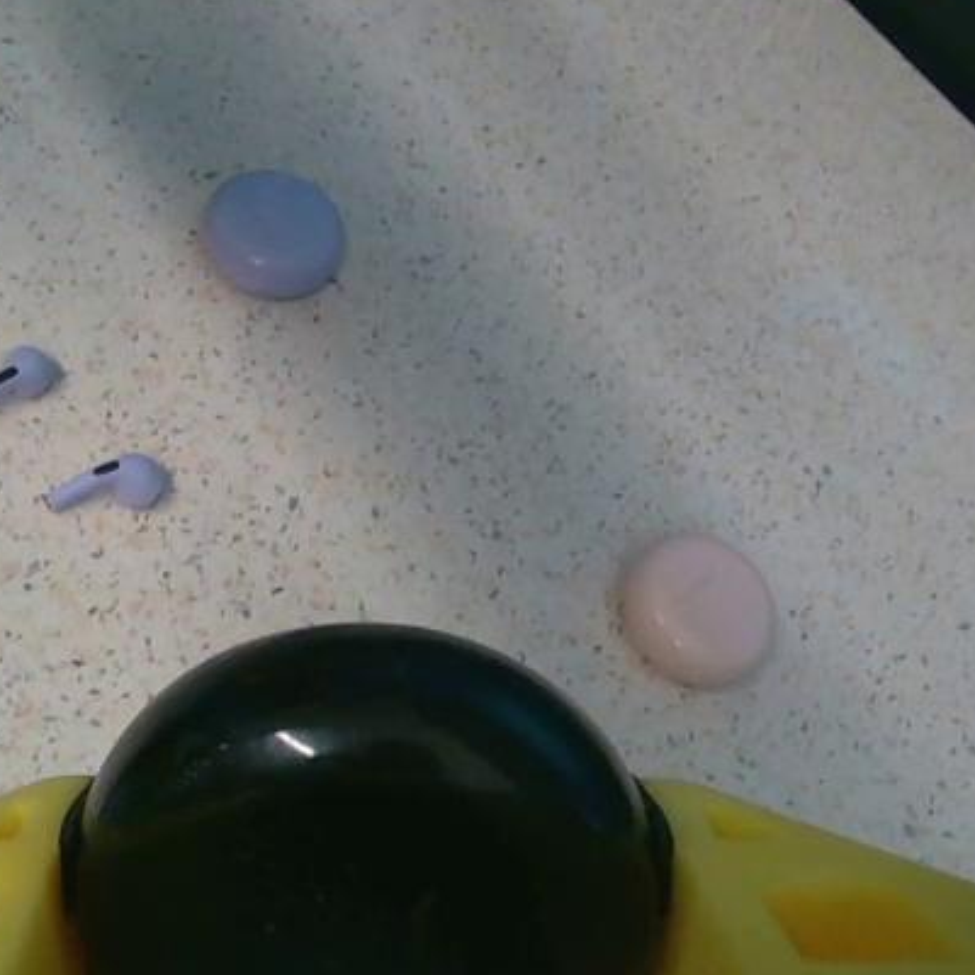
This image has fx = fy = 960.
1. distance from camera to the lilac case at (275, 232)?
0.322 metres
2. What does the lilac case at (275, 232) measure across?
0.048 metres
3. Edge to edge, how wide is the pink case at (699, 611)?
0.048 metres
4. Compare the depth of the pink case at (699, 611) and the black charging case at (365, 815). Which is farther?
the pink case
